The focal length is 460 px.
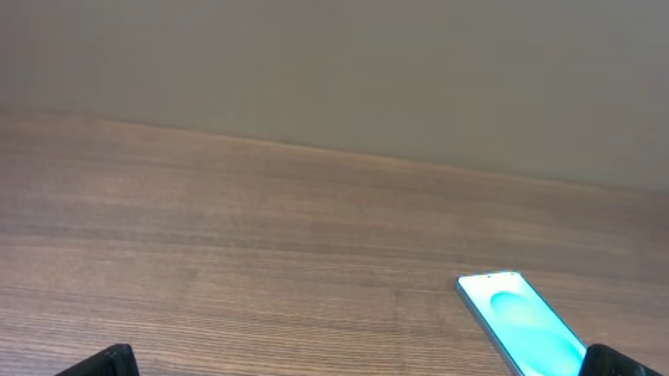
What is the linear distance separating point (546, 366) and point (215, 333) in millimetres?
238

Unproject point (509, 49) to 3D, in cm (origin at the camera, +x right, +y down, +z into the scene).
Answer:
(21.9, -17.2, 56.0)

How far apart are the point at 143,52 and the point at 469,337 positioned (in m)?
0.492

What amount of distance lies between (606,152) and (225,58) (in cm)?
53.4

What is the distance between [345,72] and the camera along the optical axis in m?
0.578

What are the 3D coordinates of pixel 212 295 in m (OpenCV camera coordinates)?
(-0.092, 0.082, 0.350)

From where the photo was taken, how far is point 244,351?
0.307 meters

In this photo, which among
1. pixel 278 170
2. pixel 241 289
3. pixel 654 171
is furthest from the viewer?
pixel 654 171

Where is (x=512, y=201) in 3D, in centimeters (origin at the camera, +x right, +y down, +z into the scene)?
(22.5, 1.7, 56.0)

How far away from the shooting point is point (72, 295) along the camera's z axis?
13.10 inches

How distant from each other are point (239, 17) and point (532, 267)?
43.1 cm

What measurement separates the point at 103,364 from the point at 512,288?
36.9cm

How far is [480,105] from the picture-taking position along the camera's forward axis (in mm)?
595

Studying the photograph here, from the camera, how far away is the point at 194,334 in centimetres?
31.4

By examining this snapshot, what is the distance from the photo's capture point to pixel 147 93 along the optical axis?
0.596 m

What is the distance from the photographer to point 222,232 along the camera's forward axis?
0.424 meters

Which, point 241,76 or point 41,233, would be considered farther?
point 241,76

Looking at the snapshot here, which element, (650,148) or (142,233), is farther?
(650,148)

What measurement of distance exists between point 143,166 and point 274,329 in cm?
27.9

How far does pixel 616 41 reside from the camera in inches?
21.68

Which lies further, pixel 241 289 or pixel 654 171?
pixel 654 171

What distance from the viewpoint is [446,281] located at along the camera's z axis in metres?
0.401

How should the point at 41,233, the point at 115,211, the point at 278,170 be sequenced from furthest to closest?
the point at 278,170 > the point at 115,211 > the point at 41,233
